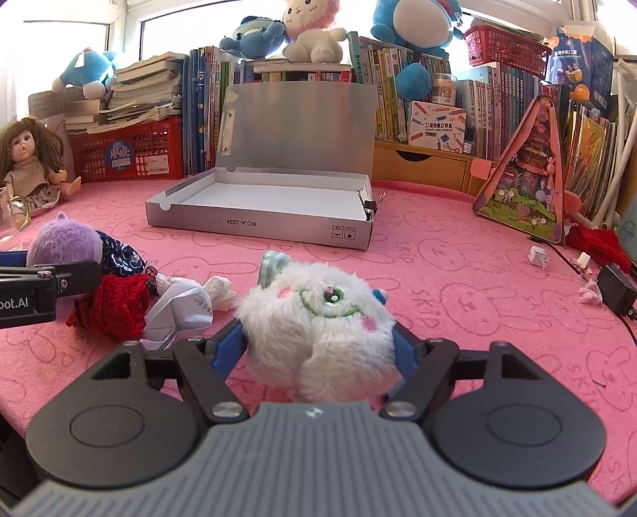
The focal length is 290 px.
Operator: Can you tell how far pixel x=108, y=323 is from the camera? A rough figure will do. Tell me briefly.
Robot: Its depth is about 0.17 m.
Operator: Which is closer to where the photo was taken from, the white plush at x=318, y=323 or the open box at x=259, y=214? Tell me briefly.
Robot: The white plush, by the look of it.
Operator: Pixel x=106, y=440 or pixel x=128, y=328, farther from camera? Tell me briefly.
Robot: Pixel x=128, y=328 is deeper.
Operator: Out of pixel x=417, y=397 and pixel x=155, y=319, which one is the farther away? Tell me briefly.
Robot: Pixel x=155, y=319 is farther.
